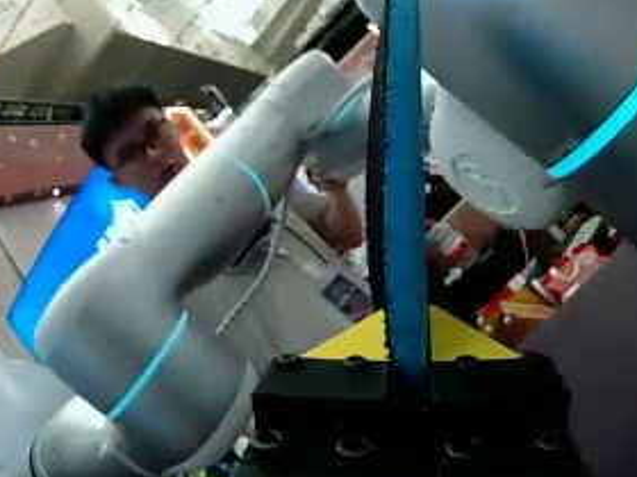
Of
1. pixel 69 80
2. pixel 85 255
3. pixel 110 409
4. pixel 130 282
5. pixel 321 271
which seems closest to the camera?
pixel 110 409

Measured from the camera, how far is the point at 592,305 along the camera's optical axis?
75.1 cm

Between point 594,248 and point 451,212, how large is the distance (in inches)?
39.15

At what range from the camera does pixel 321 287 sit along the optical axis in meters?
1.015

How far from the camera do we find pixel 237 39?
698.9cm

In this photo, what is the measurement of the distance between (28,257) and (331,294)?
246.0 cm

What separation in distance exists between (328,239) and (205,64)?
6.102 metres

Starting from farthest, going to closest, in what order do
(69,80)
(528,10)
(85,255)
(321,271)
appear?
1. (69,80)
2. (85,255)
3. (321,271)
4. (528,10)

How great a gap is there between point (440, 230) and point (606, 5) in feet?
8.445

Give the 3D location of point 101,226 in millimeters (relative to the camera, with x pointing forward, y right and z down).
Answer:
(1425, -696, -8)

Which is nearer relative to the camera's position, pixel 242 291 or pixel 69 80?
pixel 242 291

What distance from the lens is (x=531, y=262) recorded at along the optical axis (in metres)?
2.350

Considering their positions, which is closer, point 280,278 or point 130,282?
point 130,282

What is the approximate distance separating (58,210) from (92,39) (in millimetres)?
2586

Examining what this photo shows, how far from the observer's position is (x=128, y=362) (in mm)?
353

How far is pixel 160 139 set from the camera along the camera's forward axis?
91.0 cm

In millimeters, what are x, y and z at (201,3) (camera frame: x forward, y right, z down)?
(6149, -1811, -3239)

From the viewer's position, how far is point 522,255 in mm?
2423

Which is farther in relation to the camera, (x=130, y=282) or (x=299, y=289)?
(x=299, y=289)

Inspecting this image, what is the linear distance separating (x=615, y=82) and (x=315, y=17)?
25.158 feet

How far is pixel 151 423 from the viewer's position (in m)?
0.349

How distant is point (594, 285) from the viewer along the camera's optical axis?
0.793 metres

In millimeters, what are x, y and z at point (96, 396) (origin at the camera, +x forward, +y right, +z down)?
(350, -184, 136)
